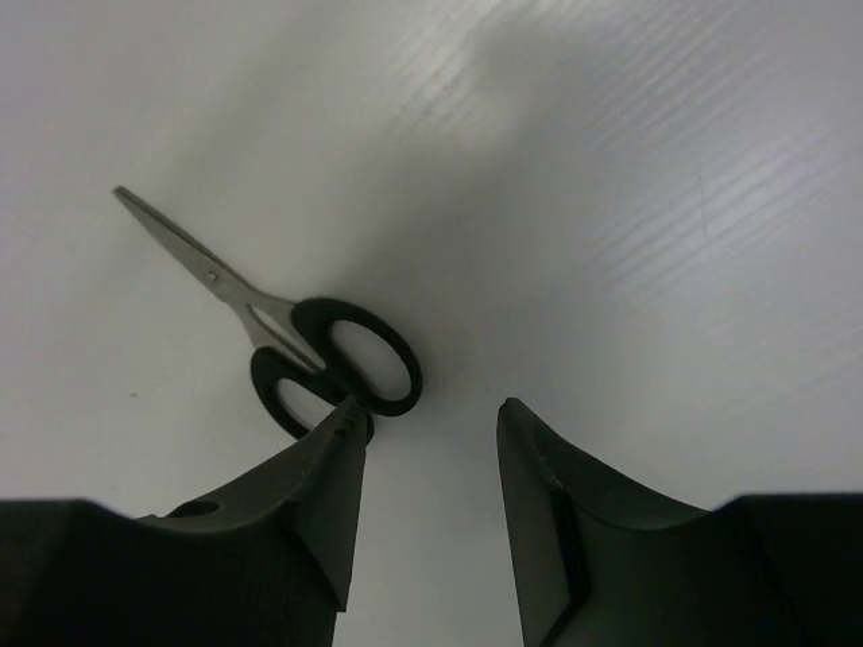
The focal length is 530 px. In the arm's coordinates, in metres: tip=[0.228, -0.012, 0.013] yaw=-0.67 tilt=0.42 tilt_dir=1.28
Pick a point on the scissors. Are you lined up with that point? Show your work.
Scissors: pixel (279, 357)
Where the gripper would land: (446, 360)
Error right in the image ≈ -0.057 m
Error up in the image ≈ -0.002 m
Image right, in the arm's axes = (cos(yaw), sin(yaw)) = (cos(-0.67), sin(-0.67)) = (0.784, -0.621)
Image up, in the arm's axes = (-sin(yaw), cos(yaw)) = (0.621, 0.784)
Move = error right · image right + error up · image up = -0.057 · (0.784, -0.621) + (-0.002) · (0.621, 0.784) = (-0.046, 0.034) m
New position = tip + move = (0.228, -0.012) + (-0.046, 0.034) = (0.182, 0.022) m
Length of the move = √((-0.046)² + 0.034²) = 0.057 m
Lined up (within 0.02 m)? 0.057 ≥ 0.02, so no
